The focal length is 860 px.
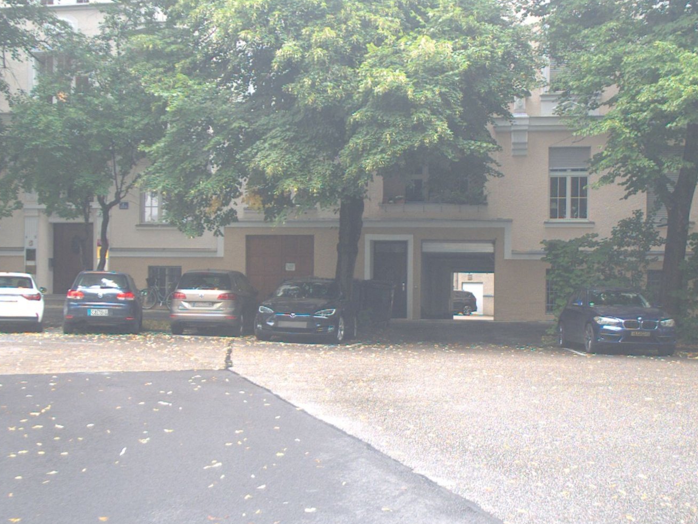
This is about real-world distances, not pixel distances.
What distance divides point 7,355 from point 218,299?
6.14 m

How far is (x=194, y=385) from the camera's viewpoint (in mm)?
11099

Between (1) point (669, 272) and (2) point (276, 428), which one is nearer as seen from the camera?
(2) point (276, 428)

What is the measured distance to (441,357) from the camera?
15.6 m

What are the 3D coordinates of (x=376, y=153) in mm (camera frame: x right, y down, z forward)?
(528, -2009, 16758)

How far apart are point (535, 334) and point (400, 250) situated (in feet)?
27.7

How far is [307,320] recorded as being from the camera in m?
18.5

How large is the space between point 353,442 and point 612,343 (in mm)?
11579

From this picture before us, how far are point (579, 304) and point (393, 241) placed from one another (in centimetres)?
1129

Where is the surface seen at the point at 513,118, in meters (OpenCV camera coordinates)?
(5.43, -4.52, 28.68)

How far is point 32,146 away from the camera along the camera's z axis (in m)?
20.5

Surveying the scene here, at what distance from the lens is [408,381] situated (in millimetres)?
11686

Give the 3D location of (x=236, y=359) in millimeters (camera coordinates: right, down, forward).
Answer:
(-1908, 1587, 14517)

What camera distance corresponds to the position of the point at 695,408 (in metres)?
9.93

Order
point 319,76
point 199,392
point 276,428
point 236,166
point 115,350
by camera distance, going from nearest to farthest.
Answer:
1. point 276,428
2. point 199,392
3. point 115,350
4. point 319,76
5. point 236,166

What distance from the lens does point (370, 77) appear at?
1699 centimetres

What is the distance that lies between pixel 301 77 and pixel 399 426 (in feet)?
33.7

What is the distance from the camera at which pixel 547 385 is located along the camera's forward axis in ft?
37.7

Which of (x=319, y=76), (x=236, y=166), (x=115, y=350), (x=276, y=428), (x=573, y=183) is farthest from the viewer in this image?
(x=573, y=183)

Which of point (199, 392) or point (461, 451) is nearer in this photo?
point (461, 451)

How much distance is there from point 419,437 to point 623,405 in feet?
10.7

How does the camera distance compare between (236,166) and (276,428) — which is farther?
(236,166)

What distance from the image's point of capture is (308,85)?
55.8 ft
